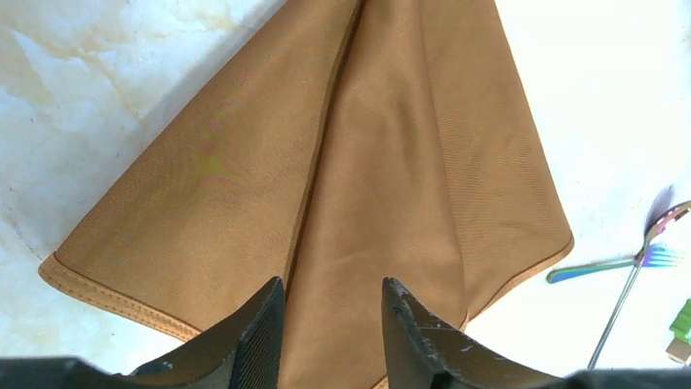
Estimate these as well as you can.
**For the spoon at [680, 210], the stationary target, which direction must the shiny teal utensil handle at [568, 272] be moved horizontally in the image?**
right

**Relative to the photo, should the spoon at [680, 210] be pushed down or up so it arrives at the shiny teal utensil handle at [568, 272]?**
down

